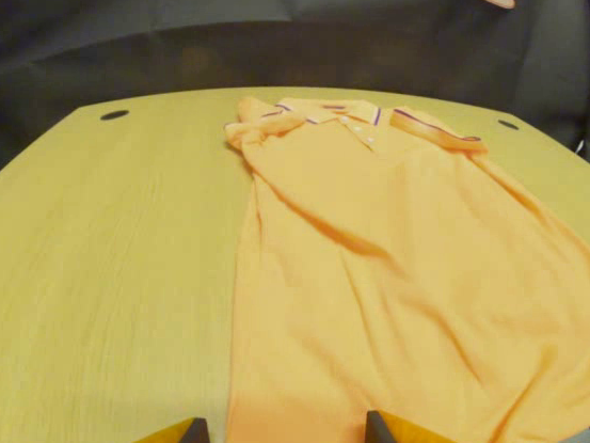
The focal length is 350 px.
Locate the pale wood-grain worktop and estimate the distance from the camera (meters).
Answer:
(62, 283), 0.224 meters

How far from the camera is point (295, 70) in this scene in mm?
738

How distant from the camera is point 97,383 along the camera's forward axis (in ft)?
0.52

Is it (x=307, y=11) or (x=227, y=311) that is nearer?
(x=227, y=311)

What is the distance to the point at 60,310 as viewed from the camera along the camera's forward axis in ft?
0.66

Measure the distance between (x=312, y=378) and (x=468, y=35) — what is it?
97.9 centimetres

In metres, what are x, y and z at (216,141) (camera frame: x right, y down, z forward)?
(-0.107, -0.128, 0.453)

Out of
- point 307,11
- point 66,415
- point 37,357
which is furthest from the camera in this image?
point 307,11

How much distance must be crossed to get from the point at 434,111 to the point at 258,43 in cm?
42.6

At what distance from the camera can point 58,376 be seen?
157 mm

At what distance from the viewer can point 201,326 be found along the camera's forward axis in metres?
0.20

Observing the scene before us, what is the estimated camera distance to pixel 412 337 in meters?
0.19

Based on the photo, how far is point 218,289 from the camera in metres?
0.23

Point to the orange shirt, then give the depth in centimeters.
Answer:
(392, 294), 22.5 centimeters

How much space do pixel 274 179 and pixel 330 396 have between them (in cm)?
24.3

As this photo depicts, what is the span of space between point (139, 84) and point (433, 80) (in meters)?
0.73

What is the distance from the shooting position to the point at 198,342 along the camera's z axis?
192mm

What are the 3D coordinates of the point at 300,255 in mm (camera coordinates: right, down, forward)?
(4, 30, 261)

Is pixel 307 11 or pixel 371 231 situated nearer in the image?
pixel 371 231
